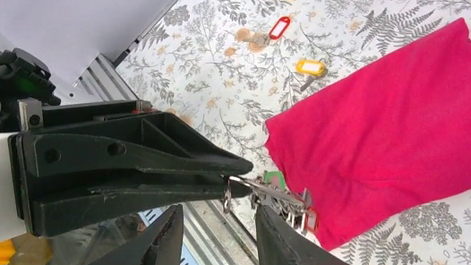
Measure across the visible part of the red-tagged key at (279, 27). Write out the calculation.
Physical size ≈ 4.8 cm
Endpoints: (271, 38), (287, 17)
Size in pixels = √((287 - 271)² + (38 - 17)²) = 26 px
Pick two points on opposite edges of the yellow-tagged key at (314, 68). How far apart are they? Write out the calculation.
Physical size ≈ 4.6 cm
Endpoints: (296, 68), (325, 68)
Size in pixels = 325 - 296 = 29 px
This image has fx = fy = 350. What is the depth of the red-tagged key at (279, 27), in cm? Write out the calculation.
Depth = focal length · physical size / size in pixels = 350 · 4.8 / 26 = 64.6 cm
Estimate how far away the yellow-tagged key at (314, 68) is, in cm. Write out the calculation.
Depth = focal length · physical size / size in pixels = 350 · 4.6 / 29 = 55.5 cm
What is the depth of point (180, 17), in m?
0.73
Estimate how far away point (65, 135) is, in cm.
17.6
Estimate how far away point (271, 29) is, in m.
0.62
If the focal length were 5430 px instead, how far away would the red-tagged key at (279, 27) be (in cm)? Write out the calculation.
Depth = focal length · physical size / size in pixels = 5430 · 4.8 / 26 = 1002.5 cm
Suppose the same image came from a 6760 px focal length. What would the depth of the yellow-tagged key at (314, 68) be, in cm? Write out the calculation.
Depth = focal length · physical size / size in pixels = 6760 · 4.6 / 29 = 1072.3 cm
